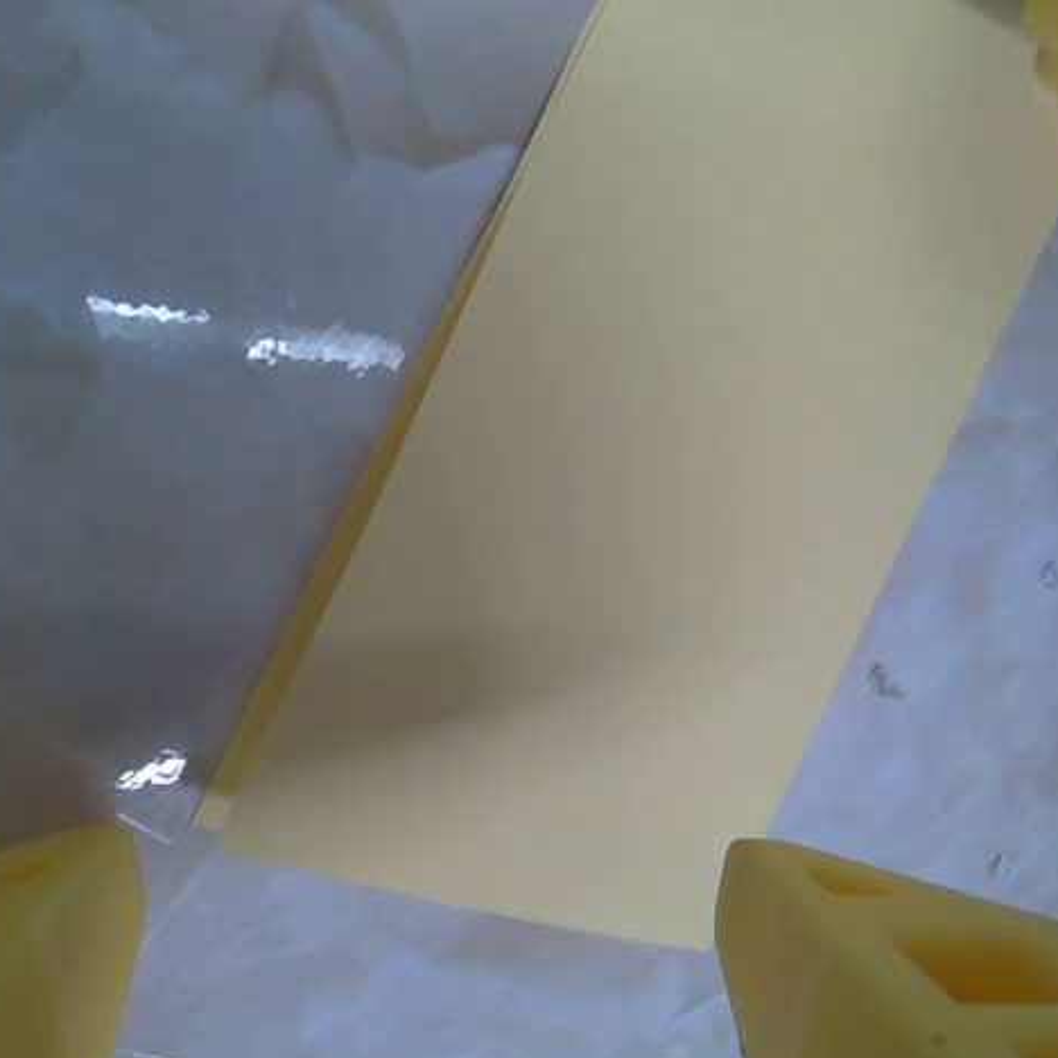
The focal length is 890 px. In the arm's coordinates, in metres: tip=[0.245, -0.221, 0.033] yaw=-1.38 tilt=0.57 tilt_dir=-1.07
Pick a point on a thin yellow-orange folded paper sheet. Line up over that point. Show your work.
Thin yellow-orange folded paper sheet: at (668, 453)
Where the gripper would land: (348, 785)
Offset right in the image ≈ 0.048 m
Offset up in the image ≈ 0.038 m
Image right, in the arm's axes = (cos(yaw), sin(yaw)) = (cos(-1.38), sin(-1.38)) = (0.190, -0.982)
Image up, in the arm's axes = (-sin(yaw), cos(yaw)) = (0.982, 0.190)
Move = offset right · image right + offset up · image up = 0.048 · (0.190, -0.982) + 0.038 · (0.982, 0.190) = (0.046, -0.040) m
Target = tip + move = (0.245, -0.221) + (0.046, -0.040) = (0.291, -0.261) m
Distance to move = √(0.046² + (-0.040)²) = 0.061 m
Lined up before moving (within 0.02 m)? 0.061 ≥ 0.02, so no
